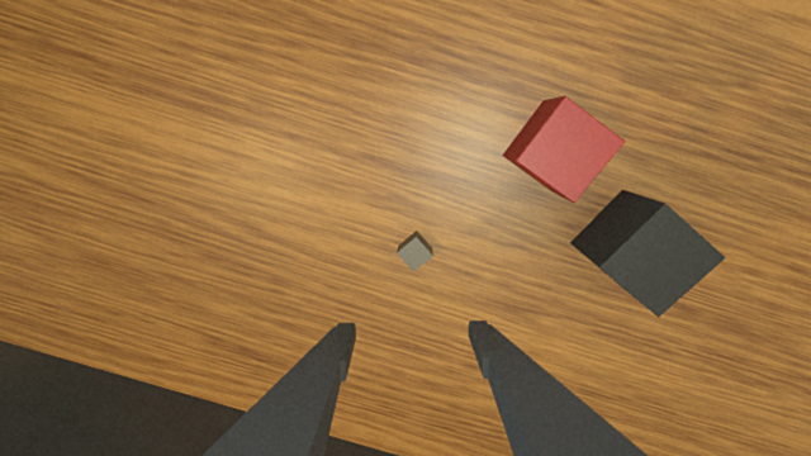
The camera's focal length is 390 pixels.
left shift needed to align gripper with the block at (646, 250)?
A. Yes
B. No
B.
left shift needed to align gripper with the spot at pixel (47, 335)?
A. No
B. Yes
B.
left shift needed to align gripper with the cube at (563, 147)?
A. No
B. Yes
A.
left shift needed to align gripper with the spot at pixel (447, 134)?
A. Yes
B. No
B.
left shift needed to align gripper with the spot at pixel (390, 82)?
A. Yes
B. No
A.
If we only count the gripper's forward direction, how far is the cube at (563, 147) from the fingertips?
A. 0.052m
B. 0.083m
B.
